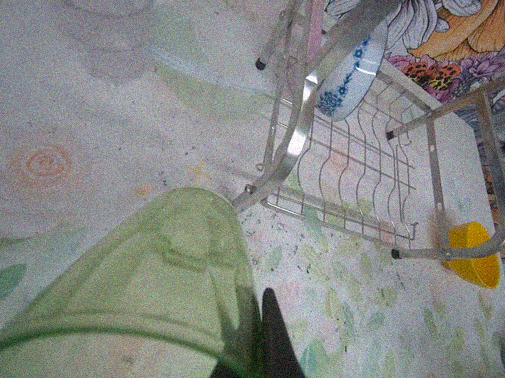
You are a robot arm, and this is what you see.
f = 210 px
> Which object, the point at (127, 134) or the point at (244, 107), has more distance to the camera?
the point at (244, 107)
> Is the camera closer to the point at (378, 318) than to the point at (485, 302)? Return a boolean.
true
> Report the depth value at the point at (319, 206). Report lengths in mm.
about 325 mm
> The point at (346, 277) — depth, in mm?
about 317 mm
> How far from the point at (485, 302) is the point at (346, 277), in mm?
about 411 mm
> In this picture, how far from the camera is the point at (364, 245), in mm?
about 346 mm
